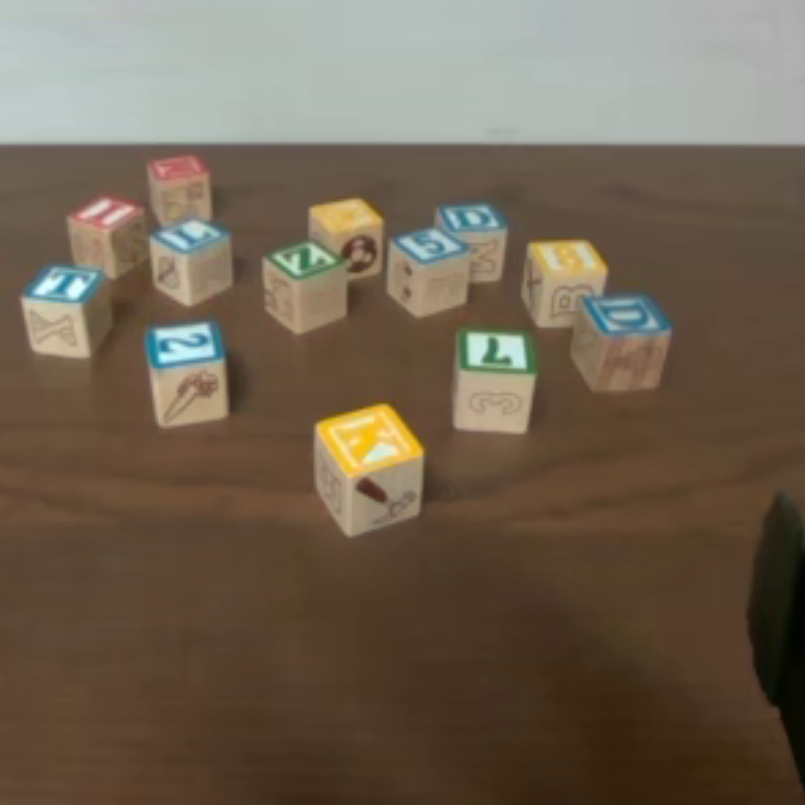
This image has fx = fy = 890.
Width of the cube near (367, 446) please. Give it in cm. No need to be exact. 4
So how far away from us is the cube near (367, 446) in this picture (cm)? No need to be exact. 31
